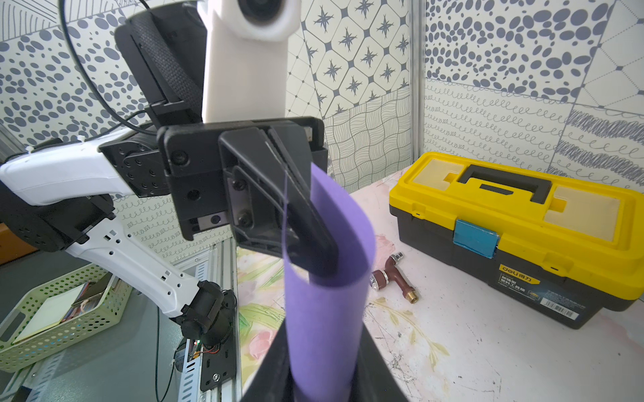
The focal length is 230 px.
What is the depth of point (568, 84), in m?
0.41
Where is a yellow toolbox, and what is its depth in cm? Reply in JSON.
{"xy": [544, 235], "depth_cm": 33.1}
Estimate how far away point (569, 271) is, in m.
0.32
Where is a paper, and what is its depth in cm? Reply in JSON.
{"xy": [57, 312], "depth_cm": 65.0}
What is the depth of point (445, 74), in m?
0.64
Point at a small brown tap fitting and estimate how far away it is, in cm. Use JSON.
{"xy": [390, 274], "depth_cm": 51.6}
